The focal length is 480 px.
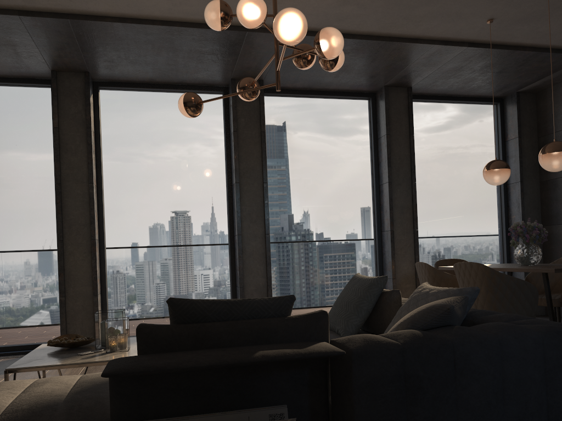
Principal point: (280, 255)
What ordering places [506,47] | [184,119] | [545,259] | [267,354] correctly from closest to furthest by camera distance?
[267,354], [506,47], [184,119], [545,259]

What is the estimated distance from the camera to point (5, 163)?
5.28m

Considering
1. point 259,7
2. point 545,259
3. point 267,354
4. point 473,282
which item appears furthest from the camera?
point 545,259

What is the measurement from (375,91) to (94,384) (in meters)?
5.28

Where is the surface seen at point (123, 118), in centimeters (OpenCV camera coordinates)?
(-181, -158, 558)

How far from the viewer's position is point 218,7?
3156 mm

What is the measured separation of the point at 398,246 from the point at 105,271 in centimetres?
351

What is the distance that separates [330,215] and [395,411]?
4.47m

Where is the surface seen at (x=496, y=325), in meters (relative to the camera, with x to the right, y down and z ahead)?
(0.92, 0.30, 2.05)

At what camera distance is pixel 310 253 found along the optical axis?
239 inches

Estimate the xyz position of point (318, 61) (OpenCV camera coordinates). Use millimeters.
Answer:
(397, -2071, 5190)

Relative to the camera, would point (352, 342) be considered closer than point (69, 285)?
Yes

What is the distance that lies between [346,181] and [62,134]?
3.35 metres

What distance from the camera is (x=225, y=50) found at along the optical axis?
4.81 m

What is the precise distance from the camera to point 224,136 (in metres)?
5.84

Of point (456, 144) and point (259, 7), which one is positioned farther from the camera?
point (456, 144)

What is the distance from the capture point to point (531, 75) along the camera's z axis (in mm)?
5889

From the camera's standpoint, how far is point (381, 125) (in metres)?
6.14

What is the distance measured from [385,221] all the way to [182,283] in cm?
263

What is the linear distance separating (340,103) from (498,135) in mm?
2334

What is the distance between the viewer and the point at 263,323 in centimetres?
195

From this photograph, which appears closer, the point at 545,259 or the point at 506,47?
the point at 506,47

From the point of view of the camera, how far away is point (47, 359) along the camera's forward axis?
125 inches
